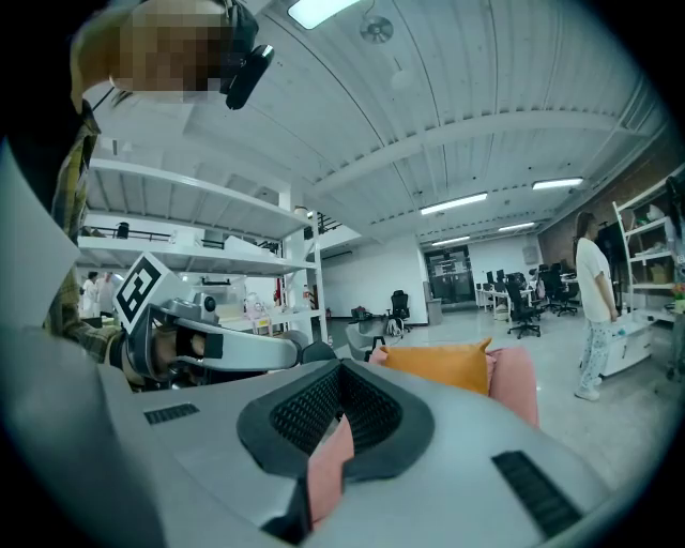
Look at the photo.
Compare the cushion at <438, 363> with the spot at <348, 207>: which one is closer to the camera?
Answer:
the cushion at <438, 363>
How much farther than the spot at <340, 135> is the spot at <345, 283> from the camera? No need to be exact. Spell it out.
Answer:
four hundred one centimetres
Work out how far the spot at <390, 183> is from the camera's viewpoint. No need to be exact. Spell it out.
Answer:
two hundred forty-seven centimetres
